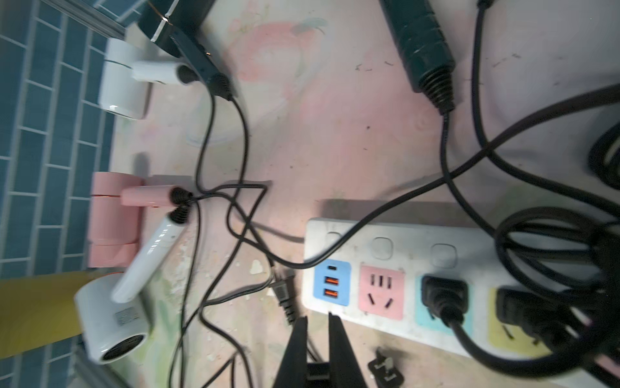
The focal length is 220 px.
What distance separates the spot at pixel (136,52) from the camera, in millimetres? The spot at pixel (136,52) sits about 389 mm away.
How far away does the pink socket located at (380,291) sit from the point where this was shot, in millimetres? Close to 171 mm.
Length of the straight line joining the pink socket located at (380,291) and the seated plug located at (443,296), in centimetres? Roughly 5 cm in a straight line.
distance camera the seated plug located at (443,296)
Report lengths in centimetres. Roughly 13 cm.
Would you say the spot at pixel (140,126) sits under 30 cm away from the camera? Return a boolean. False
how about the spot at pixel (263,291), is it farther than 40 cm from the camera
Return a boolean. False
